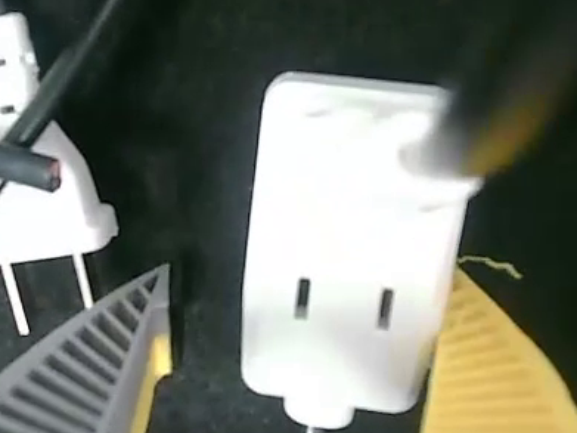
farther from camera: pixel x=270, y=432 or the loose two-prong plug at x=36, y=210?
I'd go with pixel x=270, y=432.

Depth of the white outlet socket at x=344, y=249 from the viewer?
Close to 10.3 centimetres.

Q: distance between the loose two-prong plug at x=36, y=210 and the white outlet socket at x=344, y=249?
About 4.9 centimetres, straight-line.

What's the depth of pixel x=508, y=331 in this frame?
10.5 centimetres.

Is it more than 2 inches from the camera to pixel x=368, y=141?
yes

